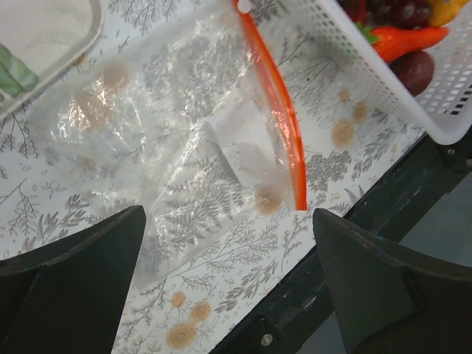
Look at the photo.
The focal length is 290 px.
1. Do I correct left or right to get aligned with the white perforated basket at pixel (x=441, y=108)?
right
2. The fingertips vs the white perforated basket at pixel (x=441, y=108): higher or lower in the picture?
lower
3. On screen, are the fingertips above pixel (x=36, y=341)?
yes
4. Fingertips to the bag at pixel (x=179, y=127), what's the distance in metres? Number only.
0.203
